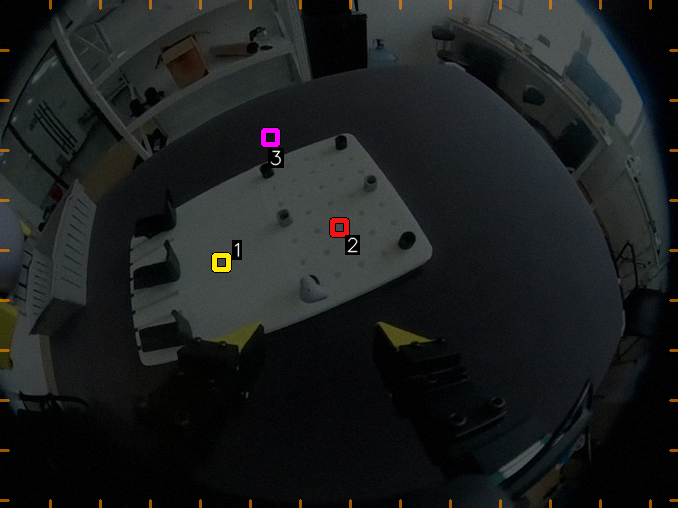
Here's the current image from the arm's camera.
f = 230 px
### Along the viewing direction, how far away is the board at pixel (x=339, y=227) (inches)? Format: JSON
{"answer_in": 7.2}

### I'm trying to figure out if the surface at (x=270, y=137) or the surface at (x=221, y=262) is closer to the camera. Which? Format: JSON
{"answer": "surface at (x=221, y=262)"}

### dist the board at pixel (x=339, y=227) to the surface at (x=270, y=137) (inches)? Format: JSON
{"answer_in": 6.1}

